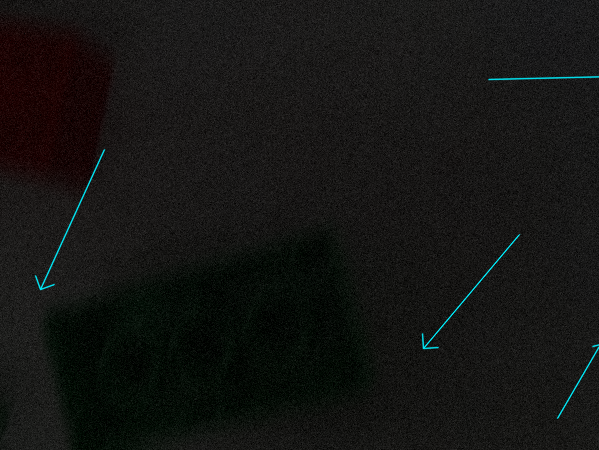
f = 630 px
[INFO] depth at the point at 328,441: 13.8 centimeters
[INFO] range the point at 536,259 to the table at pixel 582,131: 2.9 centimeters
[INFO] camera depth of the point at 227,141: 15.0 centimeters
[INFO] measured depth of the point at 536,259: 13.5 centimeters
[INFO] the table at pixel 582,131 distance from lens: 13.7 centimeters
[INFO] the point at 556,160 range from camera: 13.7 centimeters
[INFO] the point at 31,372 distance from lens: 15.2 centimeters
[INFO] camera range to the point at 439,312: 13.8 centimeters
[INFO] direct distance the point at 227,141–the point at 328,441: 7.3 centimeters
